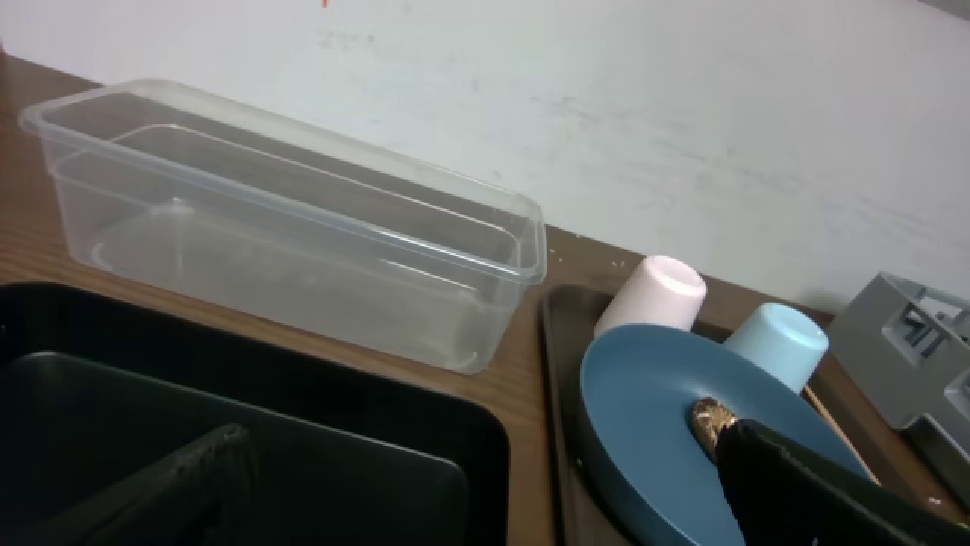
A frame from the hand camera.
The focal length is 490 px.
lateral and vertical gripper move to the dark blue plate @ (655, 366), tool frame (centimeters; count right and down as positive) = 13, 16
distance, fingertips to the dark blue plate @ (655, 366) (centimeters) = 32
